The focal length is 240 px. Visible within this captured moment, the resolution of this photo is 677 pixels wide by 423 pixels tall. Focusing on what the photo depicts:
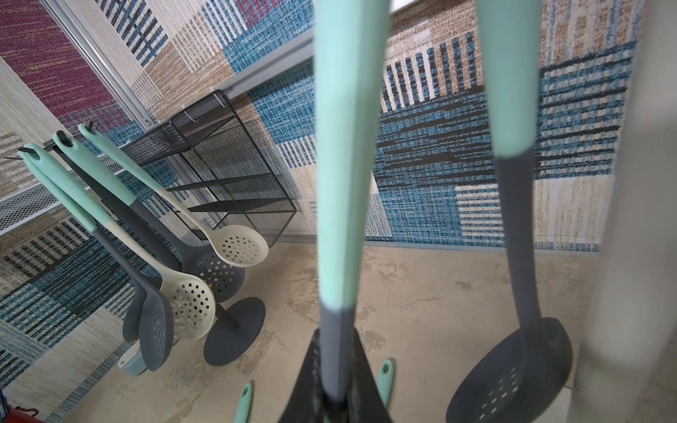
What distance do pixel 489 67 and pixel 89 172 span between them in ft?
1.42

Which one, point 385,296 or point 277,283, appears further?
point 277,283

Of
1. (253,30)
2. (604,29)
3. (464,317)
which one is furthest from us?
(253,30)

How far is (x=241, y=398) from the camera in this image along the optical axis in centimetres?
37.2

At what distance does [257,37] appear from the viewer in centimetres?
40.1

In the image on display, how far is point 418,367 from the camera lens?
0.32 m

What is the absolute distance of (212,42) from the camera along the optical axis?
0.45 meters

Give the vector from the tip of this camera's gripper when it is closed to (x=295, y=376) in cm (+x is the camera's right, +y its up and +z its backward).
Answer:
(-6.3, -19.7, -28.2)

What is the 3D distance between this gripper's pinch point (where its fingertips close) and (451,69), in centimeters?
34.9

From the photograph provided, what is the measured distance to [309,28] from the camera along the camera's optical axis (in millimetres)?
328

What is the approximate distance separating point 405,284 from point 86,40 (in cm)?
92.8

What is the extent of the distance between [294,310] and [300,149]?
0.32 metres

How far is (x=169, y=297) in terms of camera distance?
396mm

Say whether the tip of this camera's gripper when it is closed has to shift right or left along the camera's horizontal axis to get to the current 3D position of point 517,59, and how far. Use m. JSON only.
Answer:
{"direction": "right", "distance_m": 0.047}

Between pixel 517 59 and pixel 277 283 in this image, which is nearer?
pixel 517 59

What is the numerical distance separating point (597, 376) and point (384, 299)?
0.33 meters

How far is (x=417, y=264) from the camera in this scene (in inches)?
17.66

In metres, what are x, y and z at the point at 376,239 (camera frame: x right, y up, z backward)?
(0.101, -0.067, -0.569)

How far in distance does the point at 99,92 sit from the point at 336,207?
2.972 feet

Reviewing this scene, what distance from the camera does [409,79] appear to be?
1.131 ft

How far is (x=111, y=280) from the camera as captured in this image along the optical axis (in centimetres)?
64.4

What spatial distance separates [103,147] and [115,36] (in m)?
0.43

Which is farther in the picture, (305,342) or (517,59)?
(305,342)

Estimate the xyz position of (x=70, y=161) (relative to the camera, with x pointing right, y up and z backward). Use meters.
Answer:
(-0.343, 0.058, -0.308)

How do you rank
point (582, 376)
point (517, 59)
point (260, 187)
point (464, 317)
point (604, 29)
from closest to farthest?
point (517, 59)
point (582, 376)
point (604, 29)
point (464, 317)
point (260, 187)

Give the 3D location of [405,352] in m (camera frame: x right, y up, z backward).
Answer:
(0.102, -0.192, -0.342)

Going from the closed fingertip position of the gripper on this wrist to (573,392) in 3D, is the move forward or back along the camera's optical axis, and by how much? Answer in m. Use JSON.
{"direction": "forward", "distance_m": 0.030}
